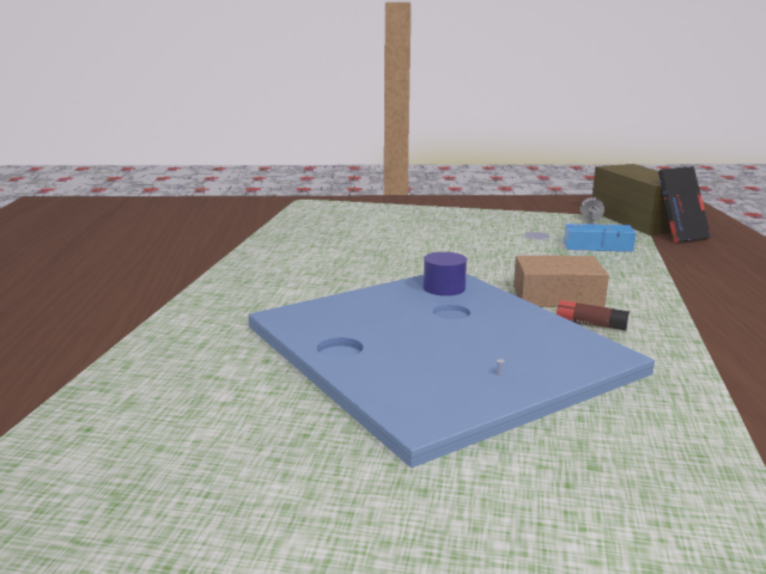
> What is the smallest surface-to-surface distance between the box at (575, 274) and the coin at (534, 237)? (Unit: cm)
13
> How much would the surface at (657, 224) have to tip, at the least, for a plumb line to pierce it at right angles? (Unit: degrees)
90
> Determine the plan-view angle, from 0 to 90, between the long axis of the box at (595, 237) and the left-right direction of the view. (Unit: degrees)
5
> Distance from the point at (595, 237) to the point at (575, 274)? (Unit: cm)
15
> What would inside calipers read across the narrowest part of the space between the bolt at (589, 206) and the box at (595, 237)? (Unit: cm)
6
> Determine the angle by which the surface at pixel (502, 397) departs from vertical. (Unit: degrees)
90
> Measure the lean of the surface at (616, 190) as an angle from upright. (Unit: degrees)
0
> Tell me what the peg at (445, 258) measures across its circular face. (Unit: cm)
3
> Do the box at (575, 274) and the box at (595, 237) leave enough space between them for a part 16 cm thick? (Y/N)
N
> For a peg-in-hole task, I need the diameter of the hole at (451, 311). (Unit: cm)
3
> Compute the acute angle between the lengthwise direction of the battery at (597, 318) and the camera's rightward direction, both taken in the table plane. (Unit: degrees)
25
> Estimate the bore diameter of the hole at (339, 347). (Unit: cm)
3
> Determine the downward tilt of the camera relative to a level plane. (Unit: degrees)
21
